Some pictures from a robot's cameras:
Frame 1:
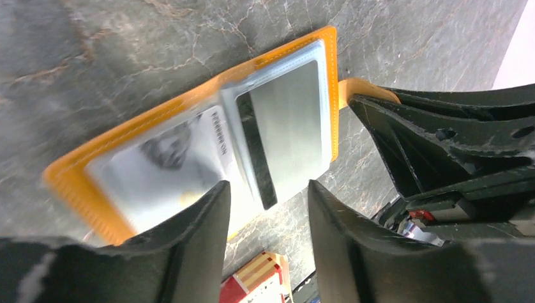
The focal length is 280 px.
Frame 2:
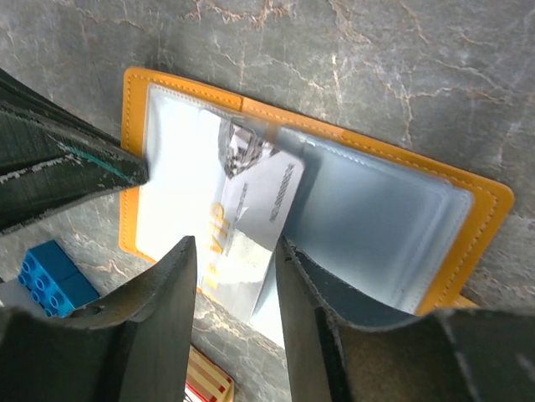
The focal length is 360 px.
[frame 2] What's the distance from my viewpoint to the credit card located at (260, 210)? 15.0 cm
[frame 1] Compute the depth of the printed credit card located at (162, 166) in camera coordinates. 12.3 cm
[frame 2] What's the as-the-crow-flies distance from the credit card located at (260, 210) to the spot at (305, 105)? 4.5 cm
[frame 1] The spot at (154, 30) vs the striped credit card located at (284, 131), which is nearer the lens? The spot at (154, 30)
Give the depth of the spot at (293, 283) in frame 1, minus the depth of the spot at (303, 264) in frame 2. 18.2 cm
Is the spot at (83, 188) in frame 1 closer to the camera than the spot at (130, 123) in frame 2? Yes
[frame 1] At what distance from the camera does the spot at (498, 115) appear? 13.2 cm
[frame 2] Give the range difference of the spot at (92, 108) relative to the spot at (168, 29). 3.5 cm
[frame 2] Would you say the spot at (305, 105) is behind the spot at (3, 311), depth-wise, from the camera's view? Yes
